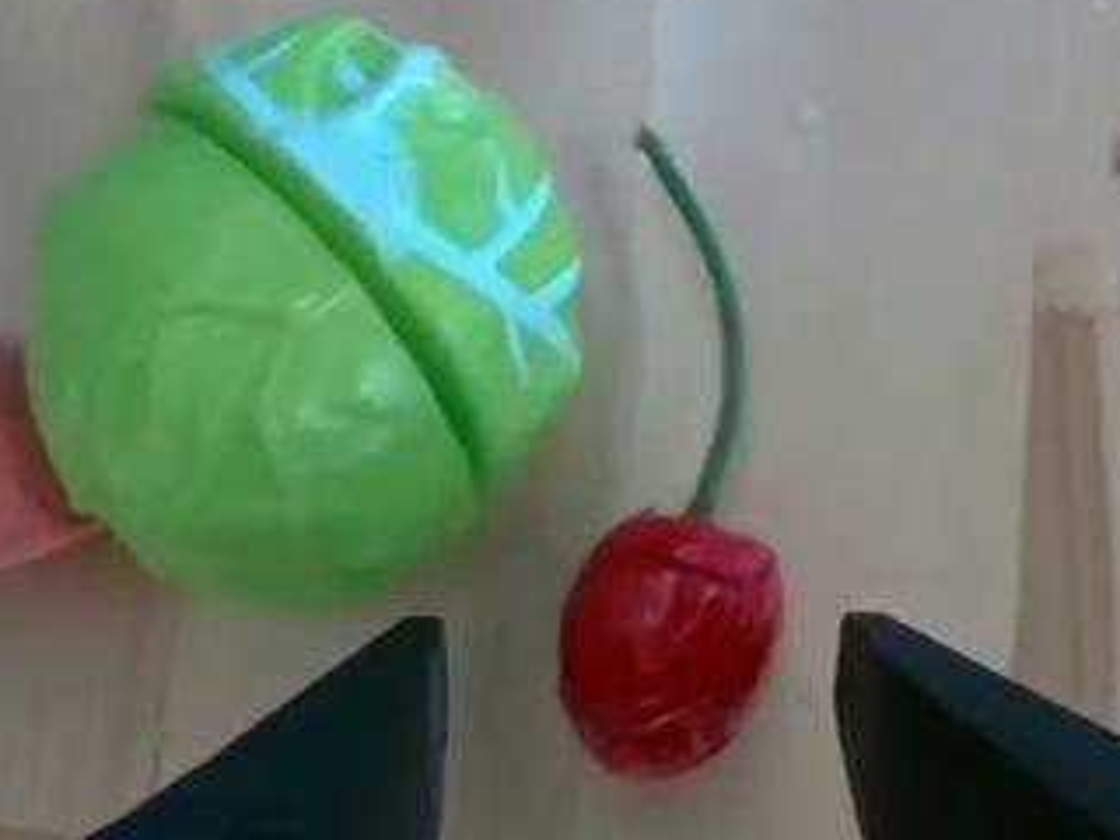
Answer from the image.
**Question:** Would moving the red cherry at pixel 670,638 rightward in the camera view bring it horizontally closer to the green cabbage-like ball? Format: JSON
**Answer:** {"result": "no"}

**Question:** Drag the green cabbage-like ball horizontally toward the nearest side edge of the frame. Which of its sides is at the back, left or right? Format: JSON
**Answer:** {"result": "right"}

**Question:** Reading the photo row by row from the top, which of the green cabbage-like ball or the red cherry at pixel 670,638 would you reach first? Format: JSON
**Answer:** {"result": "the green cabbage-like ball"}

